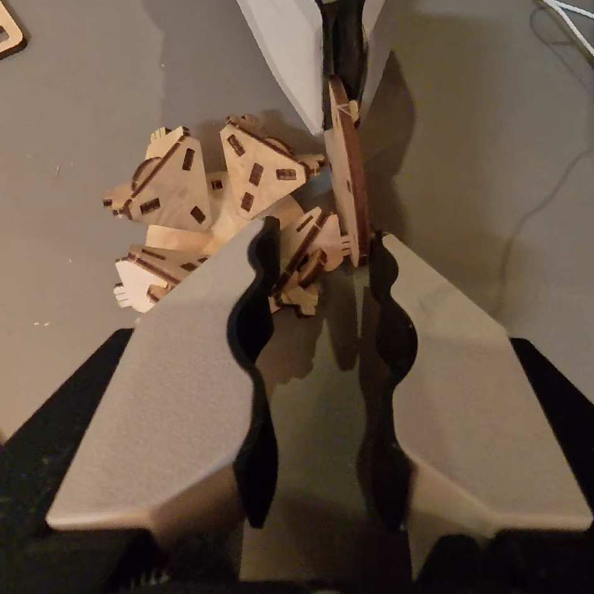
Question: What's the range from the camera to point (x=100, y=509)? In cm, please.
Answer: about 6.7 cm

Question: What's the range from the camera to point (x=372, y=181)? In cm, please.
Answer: about 17.8 cm

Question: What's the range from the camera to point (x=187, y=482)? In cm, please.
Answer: about 6.9 cm

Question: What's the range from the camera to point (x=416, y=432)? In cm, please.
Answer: about 7.4 cm

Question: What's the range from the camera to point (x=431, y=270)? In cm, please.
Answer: about 11.1 cm

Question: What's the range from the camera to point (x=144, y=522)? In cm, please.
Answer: about 6.5 cm

